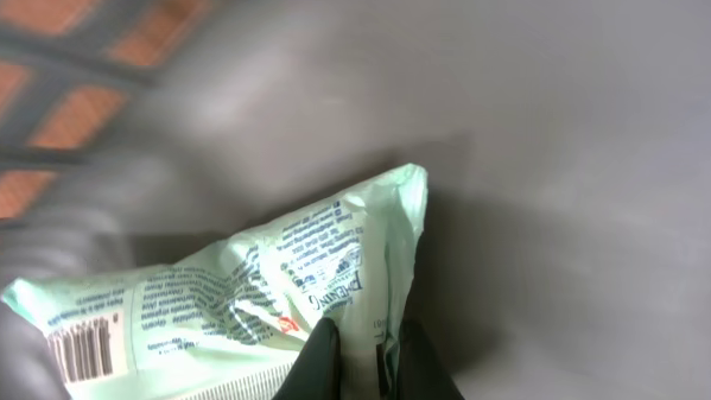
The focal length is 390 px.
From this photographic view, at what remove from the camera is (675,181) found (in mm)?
89

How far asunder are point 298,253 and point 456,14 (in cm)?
7.4

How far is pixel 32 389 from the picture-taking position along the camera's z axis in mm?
157

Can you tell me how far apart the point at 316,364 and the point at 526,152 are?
7.2cm

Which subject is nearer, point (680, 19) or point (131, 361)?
point (680, 19)

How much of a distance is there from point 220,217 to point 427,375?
3.38 inches

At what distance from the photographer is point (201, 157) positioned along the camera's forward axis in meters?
0.125

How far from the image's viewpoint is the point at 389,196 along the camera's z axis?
0.331 feet

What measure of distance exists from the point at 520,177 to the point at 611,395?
0.063 m

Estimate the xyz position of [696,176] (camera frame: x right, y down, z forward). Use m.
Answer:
(0.080, -0.006, 0.088)

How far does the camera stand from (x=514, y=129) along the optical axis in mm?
98

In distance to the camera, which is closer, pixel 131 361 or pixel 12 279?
pixel 131 361

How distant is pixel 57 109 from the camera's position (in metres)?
0.103

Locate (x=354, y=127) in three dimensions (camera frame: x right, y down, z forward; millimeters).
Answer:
(0, -21, 110)

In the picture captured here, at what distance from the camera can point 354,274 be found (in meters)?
0.093

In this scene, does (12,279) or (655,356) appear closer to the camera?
(655,356)

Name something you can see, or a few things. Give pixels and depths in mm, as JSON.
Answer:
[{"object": "barcode", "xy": [87, 353], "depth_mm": 111}, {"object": "pale green packet", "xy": [258, 285], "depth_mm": 105}]

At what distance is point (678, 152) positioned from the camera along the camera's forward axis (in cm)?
8.8
